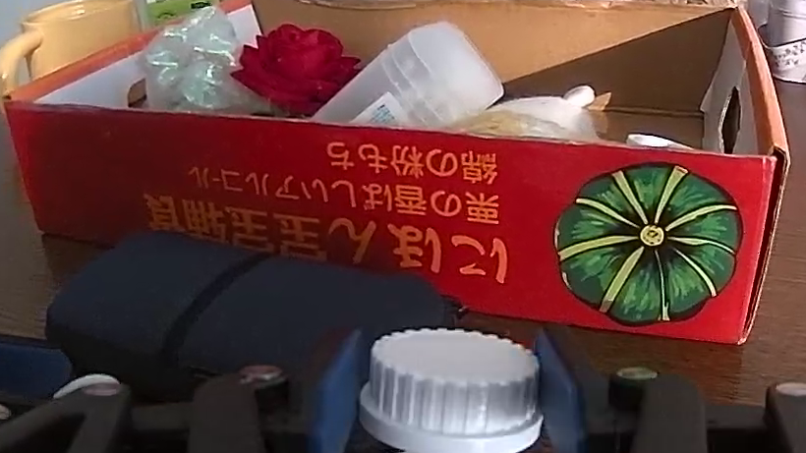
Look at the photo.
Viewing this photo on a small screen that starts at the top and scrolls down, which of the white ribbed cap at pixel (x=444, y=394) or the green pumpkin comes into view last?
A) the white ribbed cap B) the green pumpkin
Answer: A) the white ribbed cap
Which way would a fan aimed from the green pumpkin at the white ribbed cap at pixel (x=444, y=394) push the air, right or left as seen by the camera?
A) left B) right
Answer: A) left
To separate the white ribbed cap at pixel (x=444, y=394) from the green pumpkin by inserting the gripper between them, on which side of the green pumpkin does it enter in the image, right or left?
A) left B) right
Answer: A) left
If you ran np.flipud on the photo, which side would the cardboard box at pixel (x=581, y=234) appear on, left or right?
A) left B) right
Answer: B) right
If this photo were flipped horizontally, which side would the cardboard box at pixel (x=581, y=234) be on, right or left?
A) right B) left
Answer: B) left
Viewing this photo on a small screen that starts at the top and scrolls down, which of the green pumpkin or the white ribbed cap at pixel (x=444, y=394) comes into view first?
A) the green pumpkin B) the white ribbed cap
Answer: A) the green pumpkin
